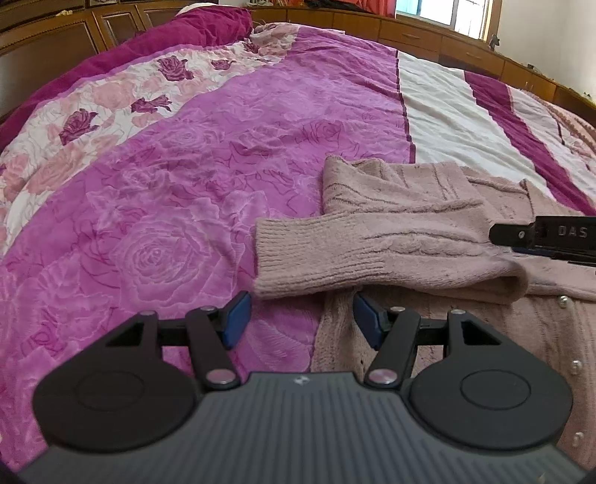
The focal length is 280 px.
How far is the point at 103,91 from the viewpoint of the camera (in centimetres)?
42.1

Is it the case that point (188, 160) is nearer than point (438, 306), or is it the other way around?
point (438, 306)

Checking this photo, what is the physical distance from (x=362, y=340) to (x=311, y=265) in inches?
2.30

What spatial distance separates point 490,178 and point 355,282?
12.74 inches

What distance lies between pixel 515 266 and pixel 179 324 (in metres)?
0.218

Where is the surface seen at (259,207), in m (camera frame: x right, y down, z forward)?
(-0.039, -0.018, 0.250)

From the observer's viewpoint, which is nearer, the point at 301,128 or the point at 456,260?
the point at 456,260

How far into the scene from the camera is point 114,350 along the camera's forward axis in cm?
6.0

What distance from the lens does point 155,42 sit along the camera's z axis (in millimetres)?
582

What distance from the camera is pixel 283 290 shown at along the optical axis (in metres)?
0.165

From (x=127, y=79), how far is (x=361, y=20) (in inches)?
82.73

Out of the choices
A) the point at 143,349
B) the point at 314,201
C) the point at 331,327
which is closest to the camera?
the point at 143,349

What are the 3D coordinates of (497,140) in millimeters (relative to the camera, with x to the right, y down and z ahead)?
(429, -192, 475)

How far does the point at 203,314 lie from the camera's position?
0.093 metres

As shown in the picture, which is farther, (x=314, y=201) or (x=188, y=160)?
(x=188, y=160)

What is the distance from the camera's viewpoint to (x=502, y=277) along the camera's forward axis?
17.9 cm

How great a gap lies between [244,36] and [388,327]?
135.1cm

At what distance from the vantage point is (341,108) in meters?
0.498

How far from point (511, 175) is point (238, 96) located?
0.535 m

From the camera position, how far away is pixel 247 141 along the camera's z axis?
0.348 metres

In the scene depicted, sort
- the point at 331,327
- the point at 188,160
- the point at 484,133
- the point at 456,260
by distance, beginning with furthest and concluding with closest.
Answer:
the point at 484,133, the point at 188,160, the point at 456,260, the point at 331,327

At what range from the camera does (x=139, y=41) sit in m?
0.554

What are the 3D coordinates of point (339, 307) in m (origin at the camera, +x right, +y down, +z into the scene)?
(0.024, 0.052, 0.171)
